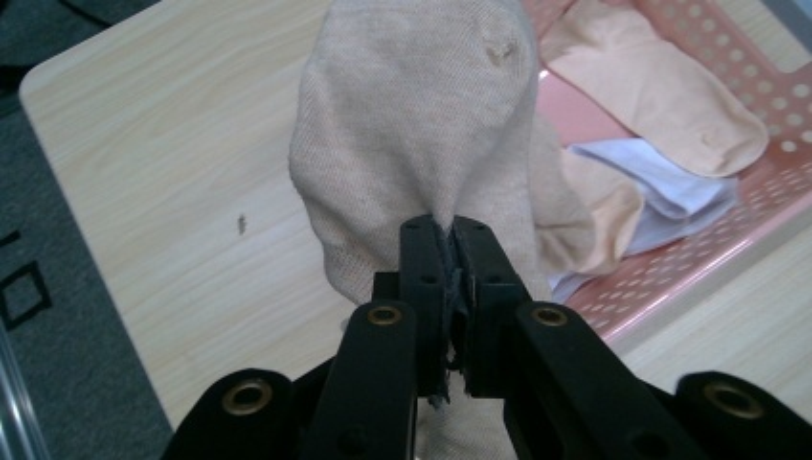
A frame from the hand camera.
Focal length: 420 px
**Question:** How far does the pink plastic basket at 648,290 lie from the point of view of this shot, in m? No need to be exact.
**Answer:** 0.24 metres

